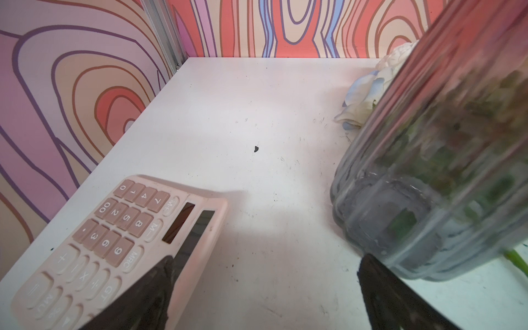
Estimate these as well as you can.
(1) What side-to-side motion aligns the claw with the pink calculator?
A: left 0.095 meters B: right 0.095 meters
Solution: A: left 0.095 meters
(2) 0.1 meters forward along the gripper axis — would that still leave it short of the pink calculator?
A: Yes B: No
Solution: B: No
